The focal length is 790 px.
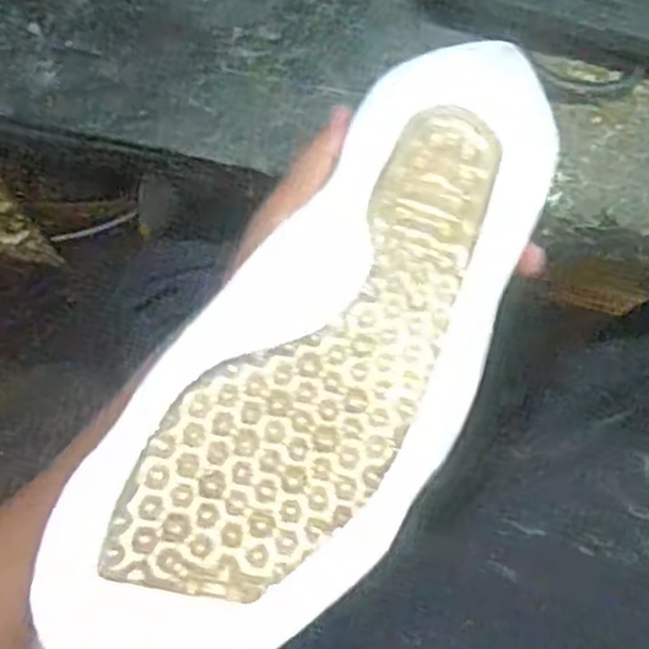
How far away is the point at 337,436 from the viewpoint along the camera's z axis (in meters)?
0.309

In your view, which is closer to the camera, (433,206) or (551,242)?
(433,206)

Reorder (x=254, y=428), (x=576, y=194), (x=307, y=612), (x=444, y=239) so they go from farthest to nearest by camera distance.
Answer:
(x=576, y=194), (x=444, y=239), (x=254, y=428), (x=307, y=612)

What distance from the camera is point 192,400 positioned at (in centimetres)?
30.7

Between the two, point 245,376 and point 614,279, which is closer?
point 245,376

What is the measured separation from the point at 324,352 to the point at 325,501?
0.059 metres

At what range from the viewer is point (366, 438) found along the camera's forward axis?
12.22 inches

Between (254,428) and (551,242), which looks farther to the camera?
(551,242)

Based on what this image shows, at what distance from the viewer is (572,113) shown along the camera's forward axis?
454 mm

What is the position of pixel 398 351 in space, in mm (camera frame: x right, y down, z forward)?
(30, 11, 322)

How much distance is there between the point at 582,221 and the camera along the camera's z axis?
45.1cm

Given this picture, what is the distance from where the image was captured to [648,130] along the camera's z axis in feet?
1.456

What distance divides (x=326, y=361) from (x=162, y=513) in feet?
0.283

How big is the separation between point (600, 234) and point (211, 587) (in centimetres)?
29.9

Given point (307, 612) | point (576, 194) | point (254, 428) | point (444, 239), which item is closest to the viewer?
point (307, 612)

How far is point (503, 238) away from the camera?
0.338m

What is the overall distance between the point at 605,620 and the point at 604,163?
249 millimetres

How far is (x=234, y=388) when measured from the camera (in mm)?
312

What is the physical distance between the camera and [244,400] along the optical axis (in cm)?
31.0

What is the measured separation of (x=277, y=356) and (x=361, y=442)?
48 mm

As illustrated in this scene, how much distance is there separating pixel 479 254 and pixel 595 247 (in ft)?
0.480

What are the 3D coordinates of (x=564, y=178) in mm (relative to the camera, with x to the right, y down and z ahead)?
(139, -85, 451)

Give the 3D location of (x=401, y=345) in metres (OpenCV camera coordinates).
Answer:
(0.032, 0.009, 0.324)
